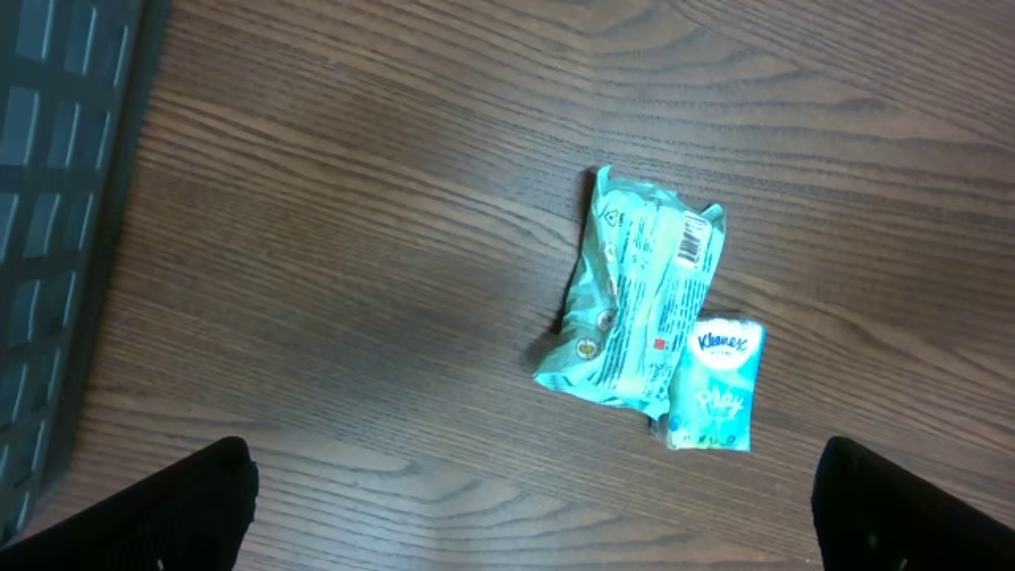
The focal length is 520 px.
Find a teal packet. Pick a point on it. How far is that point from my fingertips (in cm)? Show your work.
Where the fingertips would meet: pixel (505, 469), depth ≈ 9.5 cm
Teal packet: pixel (651, 240), depth ≈ 26.9 cm
Forward = object depth - fingertip depth = 26.9 - 9.5 = 17.4 cm
Right of the fingertips ≈ 7.4 cm
Down from the fingertips ≈ -5.8 cm
Total distance = sqrt(forward^2 + right^2 + down^2) = sqrt(17.4^2 + 7.4^2 + (-5.8)^2) = 19.8 cm
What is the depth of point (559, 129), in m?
0.28
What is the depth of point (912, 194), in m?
0.30
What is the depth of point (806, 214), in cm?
30.1
